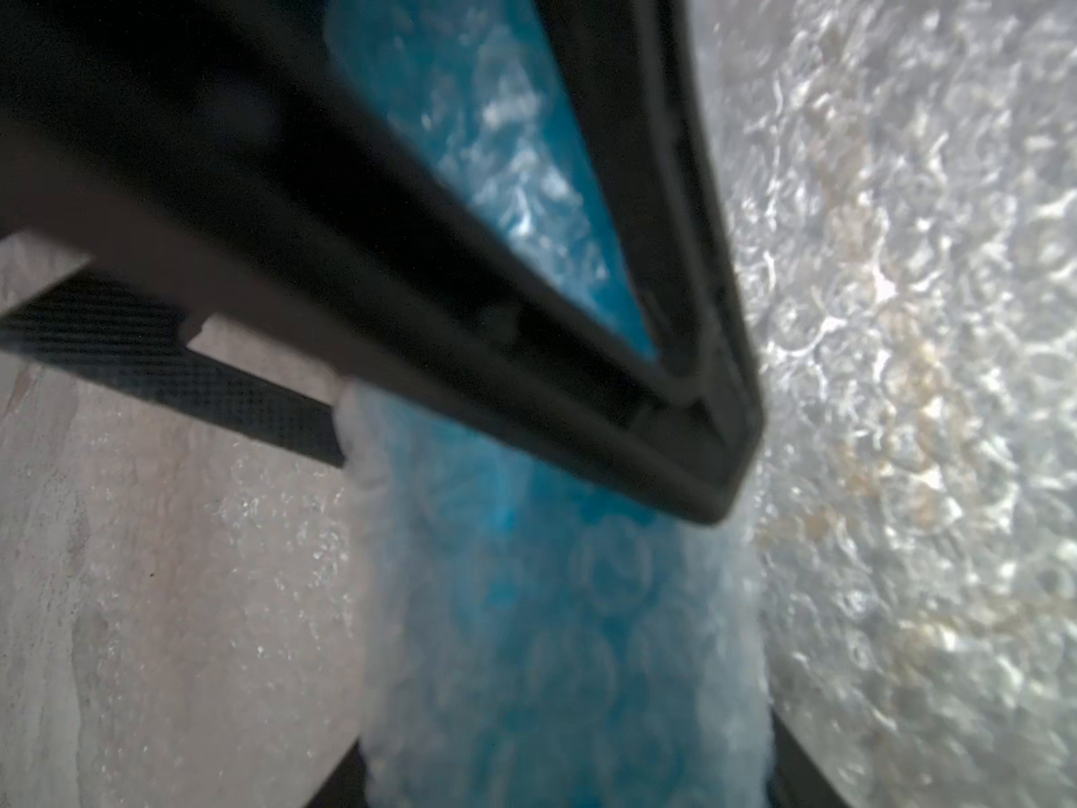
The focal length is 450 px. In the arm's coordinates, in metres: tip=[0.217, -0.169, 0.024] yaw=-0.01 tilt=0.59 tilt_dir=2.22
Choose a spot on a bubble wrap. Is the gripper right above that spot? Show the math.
Bubble wrap: at (975, 178)
Going straight down, the gripper lands at: (588, 644)
Gap right in the picture ≈ 0.071 m
Gap up in the picture ≈ 0.088 m
Picture right, in the arm's axes = (cos(yaw), sin(yaw)) = (cos(-0.01), sin(-0.01)) = (1.000, -0.010)
Picture up, in the arm's axes = (-sin(yaw), cos(yaw)) = (0.010, 1.000)
Move = gap right × picture right + gap up × picture up = 0.071 × (1.000, -0.010) + 0.088 × (0.010, 1.000) = (0.072, 0.087) m
New position = tip + move = (0.217, -0.169) + (0.072, 0.087) = (0.289, -0.082) m
Length of the move = √(0.072² + 0.087²) = 0.113 m
Lined up (within 0.02 m)? 0.113 ≥ 0.02, so no
